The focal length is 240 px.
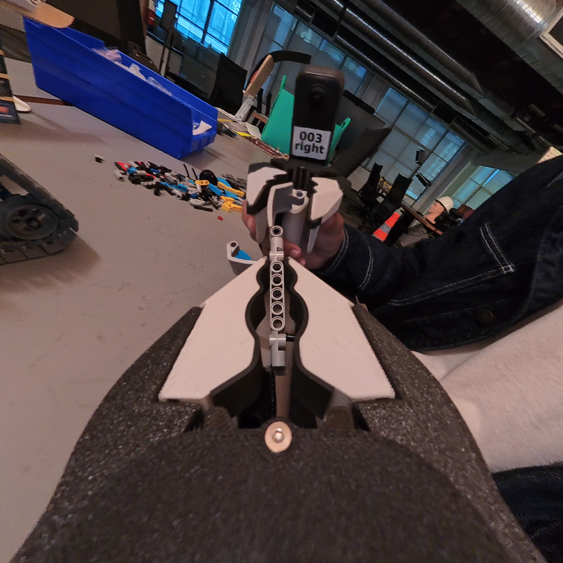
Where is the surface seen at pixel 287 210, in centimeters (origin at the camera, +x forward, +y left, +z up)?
(16.8, -0.4, 4.9)

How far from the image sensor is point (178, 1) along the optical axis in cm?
464.7

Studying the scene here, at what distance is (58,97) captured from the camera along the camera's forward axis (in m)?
0.448

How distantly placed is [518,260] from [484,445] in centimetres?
20.2

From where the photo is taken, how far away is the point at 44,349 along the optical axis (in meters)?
0.150

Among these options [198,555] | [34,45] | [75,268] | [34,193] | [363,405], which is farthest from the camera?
[34,45]

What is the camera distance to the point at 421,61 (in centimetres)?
415.7

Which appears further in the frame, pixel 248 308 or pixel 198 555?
pixel 248 308

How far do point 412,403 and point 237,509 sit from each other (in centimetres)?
4.7

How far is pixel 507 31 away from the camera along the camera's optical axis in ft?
8.501

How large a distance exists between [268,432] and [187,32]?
23.819 ft

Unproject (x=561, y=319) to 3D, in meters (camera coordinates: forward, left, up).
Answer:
(0.225, -0.263, -0.036)

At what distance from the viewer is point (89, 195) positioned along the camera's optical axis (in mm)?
284

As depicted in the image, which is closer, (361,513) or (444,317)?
(361,513)

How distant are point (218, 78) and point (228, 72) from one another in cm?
17.4

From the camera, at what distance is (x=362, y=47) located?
4.859m

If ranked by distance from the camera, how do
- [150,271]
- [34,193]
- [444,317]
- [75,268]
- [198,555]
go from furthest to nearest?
[444,317] → [150,271] → [75,268] → [34,193] → [198,555]

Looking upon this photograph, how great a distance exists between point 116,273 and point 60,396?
0.367 feet

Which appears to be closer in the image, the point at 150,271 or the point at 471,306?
the point at 150,271

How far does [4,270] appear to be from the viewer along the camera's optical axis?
0.174 m

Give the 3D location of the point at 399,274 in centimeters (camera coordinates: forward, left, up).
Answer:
(38.1, -18.8, 1.0)

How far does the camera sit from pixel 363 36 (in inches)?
173.07

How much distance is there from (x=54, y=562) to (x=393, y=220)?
2.170m
